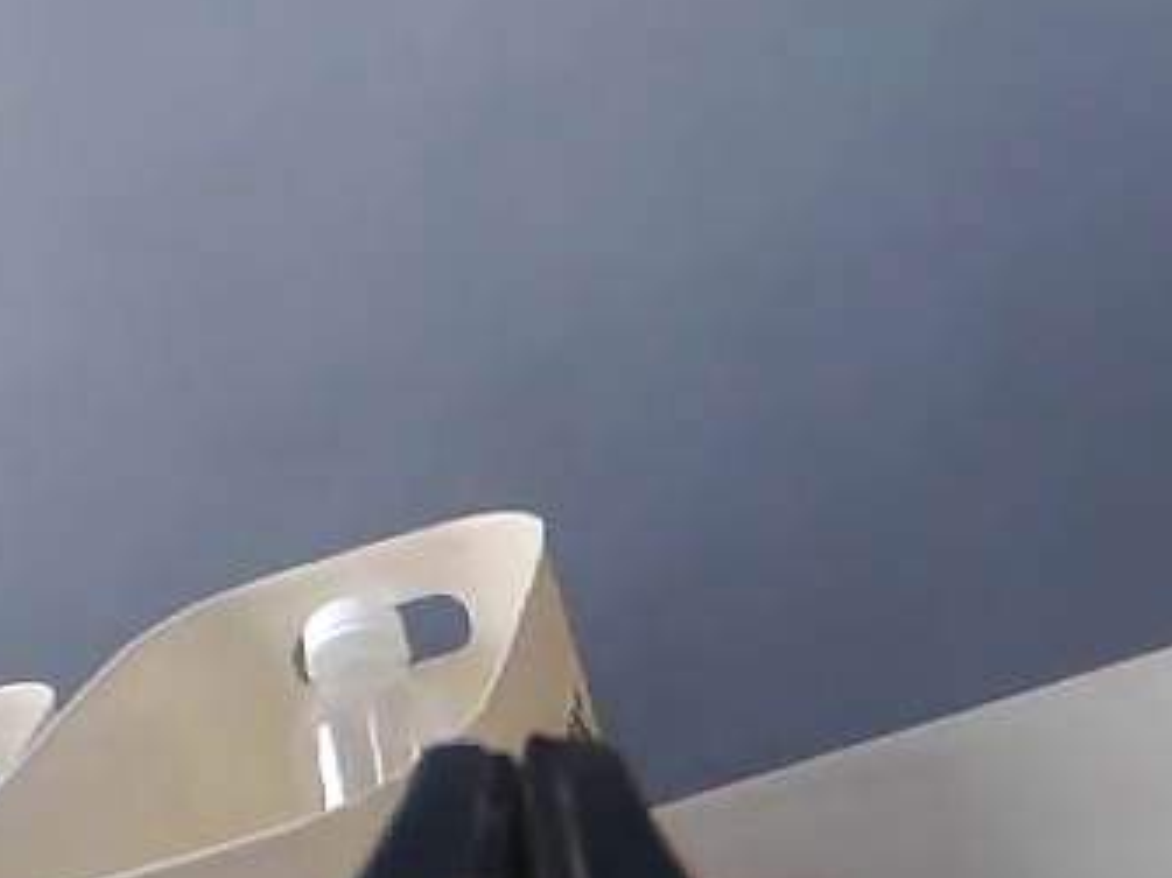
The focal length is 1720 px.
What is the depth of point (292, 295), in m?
0.979
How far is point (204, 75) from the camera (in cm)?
94.9
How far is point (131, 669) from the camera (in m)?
0.658
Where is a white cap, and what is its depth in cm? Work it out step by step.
Location: (351, 634)
Edges: (301, 643), (405, 627)
Size in the image = √((405 - 301)² + (643 - 627)²) = 105 px
True size ≈ 4.2 cm
Distance from the camera = focal length × true size / size in the image = 1720 × 4.2 / 105 = 68.8 cm
